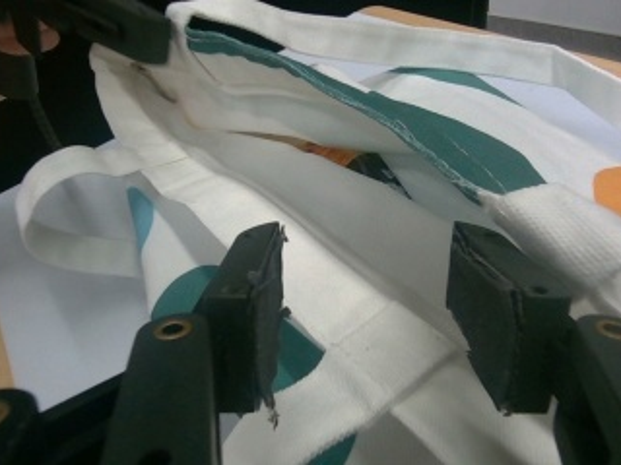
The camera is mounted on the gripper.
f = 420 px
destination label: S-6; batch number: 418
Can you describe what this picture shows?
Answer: A close-up of an open white cloth bag with colored shapes lying on a table, with a gripper's black fingers in front of it.
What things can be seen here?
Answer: A fabric bag, black gripper fingers, a table
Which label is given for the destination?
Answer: The destination label is S-6.
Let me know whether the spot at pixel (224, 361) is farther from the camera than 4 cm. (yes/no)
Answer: Yes.
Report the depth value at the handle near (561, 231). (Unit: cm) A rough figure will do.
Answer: 9
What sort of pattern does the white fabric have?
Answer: Large rounded colored shapes, mostly green
